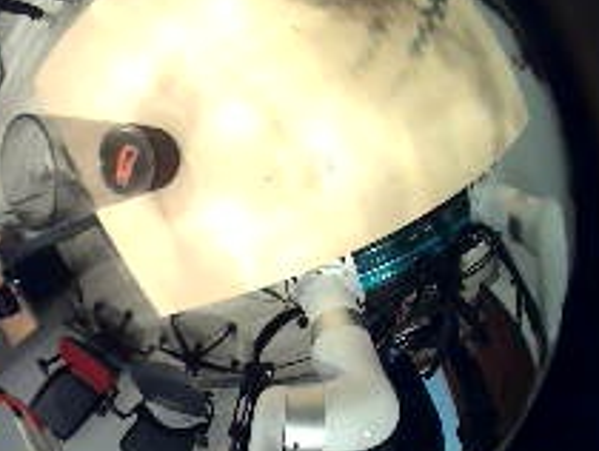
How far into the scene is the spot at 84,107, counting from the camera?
25.1 centimetres

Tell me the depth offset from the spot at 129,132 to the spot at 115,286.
97.3 centimetres

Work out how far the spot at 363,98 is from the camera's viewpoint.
34.1 centimetres

